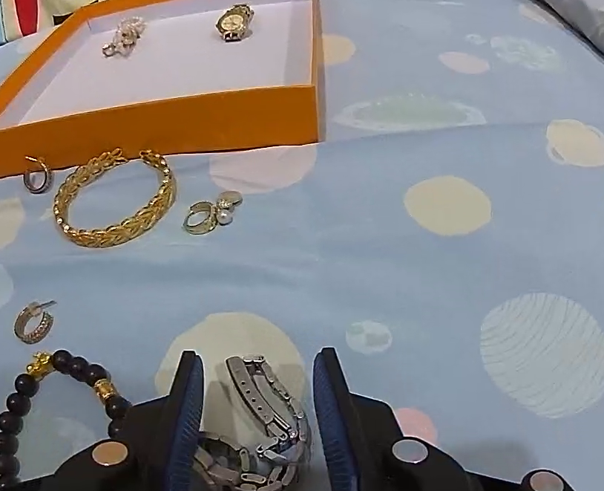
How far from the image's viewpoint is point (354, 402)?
9.8 centimetres

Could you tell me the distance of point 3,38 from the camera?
1.413ft

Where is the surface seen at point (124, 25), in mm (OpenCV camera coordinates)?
(-143, -184, 330)

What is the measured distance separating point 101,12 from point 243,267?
0.316 metres

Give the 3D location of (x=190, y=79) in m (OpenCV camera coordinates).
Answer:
(-0.068, -0.104, 0.269)

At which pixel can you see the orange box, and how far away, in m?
[137, 129], 0.203 m

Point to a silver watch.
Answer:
(264, 453)

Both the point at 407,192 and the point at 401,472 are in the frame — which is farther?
the point at 407,192

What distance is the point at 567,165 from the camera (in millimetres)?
186

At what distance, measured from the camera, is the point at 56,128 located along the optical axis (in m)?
0.202

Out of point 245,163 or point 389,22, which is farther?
point 389,22

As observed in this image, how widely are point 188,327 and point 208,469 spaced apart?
2.07 inches

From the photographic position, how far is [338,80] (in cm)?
24.7

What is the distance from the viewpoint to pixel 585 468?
0.347ft

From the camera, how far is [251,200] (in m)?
0.190

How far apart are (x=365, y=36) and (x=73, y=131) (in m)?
0.192

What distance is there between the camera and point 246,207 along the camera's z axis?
18.8 cm

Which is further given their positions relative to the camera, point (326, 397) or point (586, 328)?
point (586, 328)

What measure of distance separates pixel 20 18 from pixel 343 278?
52.2 centimetres
